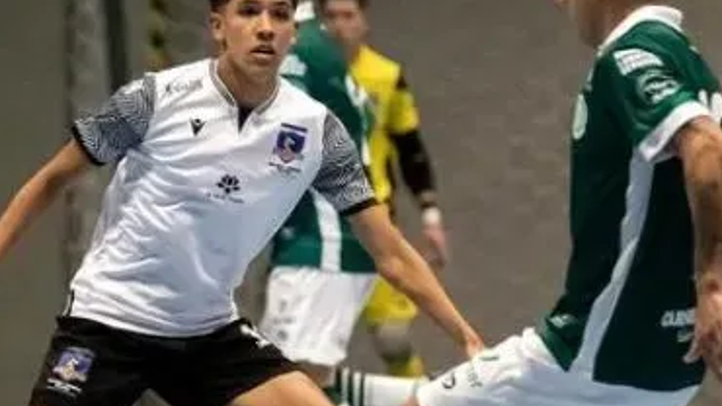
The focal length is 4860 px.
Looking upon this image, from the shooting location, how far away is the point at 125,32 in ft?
85.4

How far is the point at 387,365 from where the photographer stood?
76.1ft

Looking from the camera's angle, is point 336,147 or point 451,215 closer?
point 336,147

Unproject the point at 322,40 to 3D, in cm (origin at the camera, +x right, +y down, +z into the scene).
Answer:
(-14, -61, 1824)

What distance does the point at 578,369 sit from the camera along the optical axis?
10630 millimetres

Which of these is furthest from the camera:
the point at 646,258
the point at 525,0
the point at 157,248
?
the point at 525,0

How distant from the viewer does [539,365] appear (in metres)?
10.7

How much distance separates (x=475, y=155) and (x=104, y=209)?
13530 millimetres

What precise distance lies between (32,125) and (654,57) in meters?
17.2

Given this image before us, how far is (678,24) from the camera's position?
10.7 meters

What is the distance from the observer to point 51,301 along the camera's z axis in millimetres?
27363

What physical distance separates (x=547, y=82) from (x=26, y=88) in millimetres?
2951

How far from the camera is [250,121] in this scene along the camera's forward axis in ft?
43.6

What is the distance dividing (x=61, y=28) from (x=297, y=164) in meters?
14.0

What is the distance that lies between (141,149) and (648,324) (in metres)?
2.94

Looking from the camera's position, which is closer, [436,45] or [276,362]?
[276,362]

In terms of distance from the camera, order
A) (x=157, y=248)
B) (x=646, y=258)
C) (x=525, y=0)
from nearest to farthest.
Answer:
1. (x=646, y=258)
2. (x=157, y=248)
3. (x=525, y=0)

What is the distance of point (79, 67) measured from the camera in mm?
25838

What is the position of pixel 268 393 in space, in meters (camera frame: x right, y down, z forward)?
(-0.25, 0.51, 13.02)

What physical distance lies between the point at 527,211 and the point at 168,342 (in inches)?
553

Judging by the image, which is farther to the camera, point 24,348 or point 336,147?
point 24,348

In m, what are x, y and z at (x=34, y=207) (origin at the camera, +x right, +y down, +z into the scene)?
(-0.85, 0.01, 12.60)

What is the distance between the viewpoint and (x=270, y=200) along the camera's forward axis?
43.5ft
